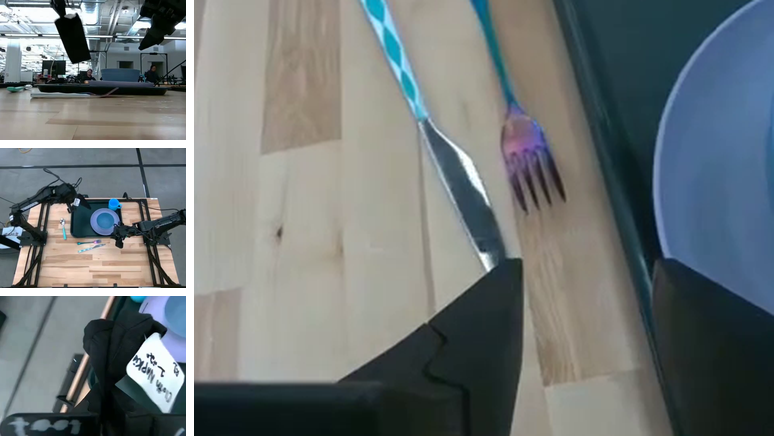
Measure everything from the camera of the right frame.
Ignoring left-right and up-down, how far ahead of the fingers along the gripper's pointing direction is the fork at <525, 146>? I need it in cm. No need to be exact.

17 centimetres

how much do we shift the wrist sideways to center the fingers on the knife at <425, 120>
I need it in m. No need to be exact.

0.07 metres left

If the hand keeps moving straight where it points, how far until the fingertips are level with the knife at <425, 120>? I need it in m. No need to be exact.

0.19 metres

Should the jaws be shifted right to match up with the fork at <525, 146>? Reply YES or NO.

NO

